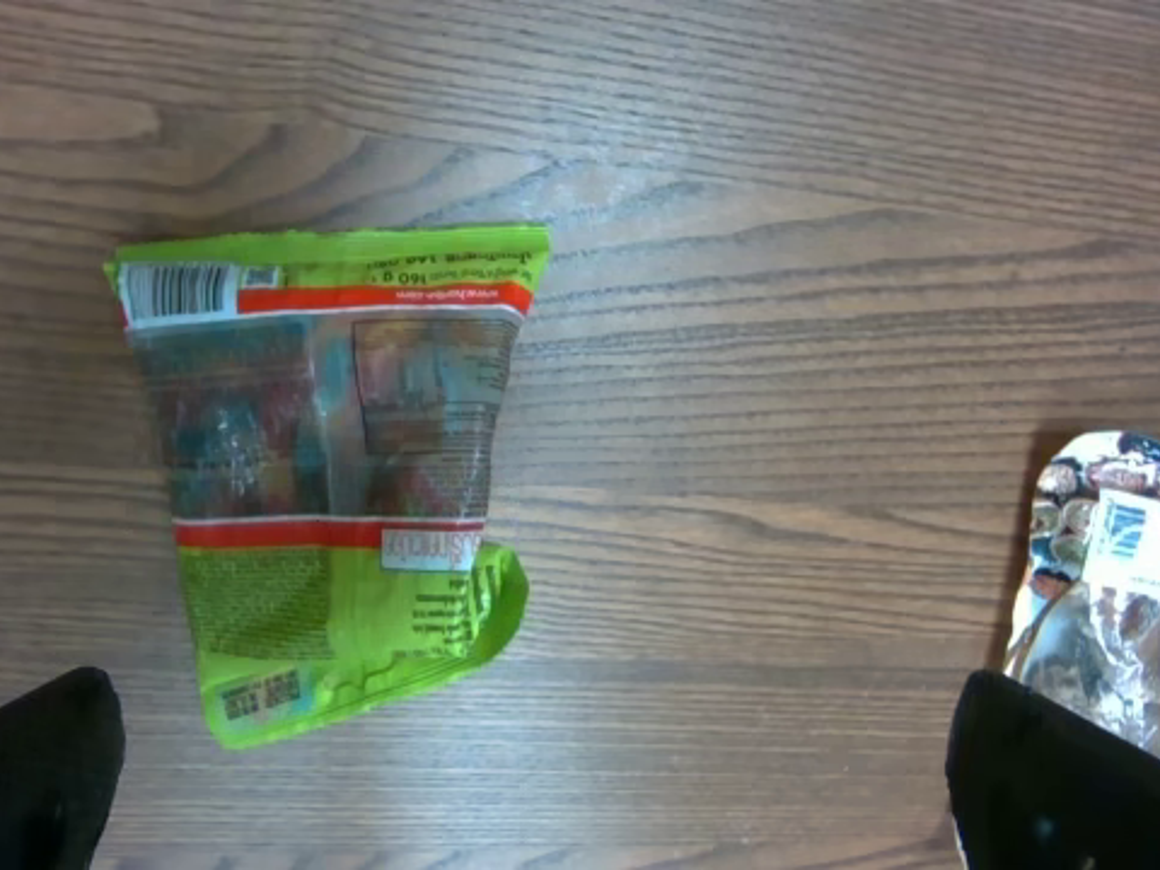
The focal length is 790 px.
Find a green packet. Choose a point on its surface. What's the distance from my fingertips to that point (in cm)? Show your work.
Where the fingertips would meet: pixel (514, 715), depth ≈ 9.5 cm
Green packet: pixel (322, 339), depth ≈ 24.5 cm
Ahead = object depth − fingertip depth = 24.5 − 9.5 = 15.0 cm
Right of the fingertips ≈ -6.1 cm
Down from the fingertips ≈ -6.4 cm
Straight-line distance = √(ahead² + right² + down²) = √(15.0² + (-6.1)² + (-6.4)²) = 17.4 cm
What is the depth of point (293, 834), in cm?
32.2
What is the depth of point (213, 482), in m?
0.256
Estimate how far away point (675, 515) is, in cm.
31.6
